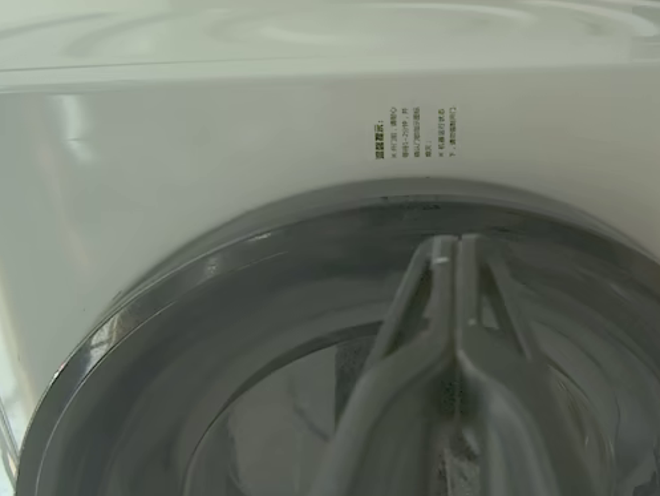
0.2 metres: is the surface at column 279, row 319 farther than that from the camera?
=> yep
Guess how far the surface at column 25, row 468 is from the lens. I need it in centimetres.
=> 46.5
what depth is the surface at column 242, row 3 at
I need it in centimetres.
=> 96.2
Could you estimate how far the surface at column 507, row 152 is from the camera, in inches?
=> 15.0
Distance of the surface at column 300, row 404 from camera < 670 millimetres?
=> yep
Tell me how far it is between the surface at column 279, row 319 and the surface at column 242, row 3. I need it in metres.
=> 0.673
